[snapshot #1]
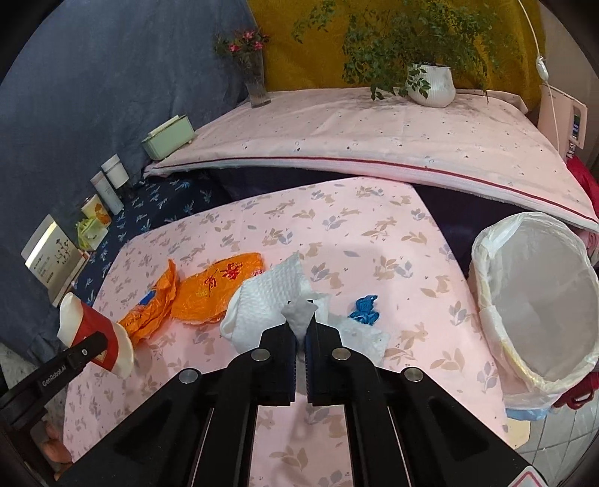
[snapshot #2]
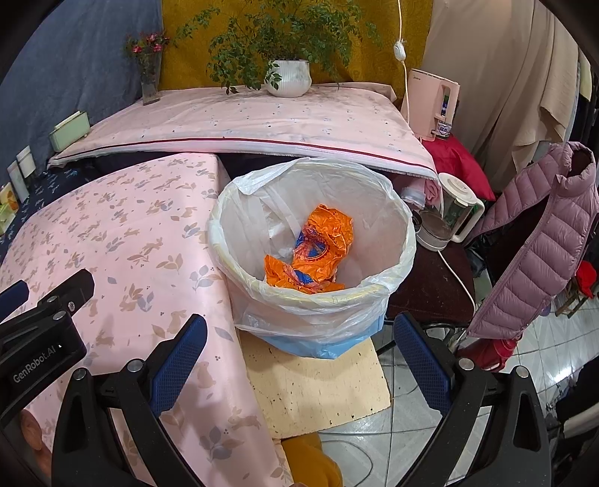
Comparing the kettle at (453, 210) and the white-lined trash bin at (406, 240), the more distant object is the kettle.
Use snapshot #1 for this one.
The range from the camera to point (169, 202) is 60.4cm.
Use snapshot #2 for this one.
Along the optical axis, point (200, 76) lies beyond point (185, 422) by 72.0cm.
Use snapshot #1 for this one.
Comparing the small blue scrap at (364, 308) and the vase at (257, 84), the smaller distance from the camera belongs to the small blue scrap.
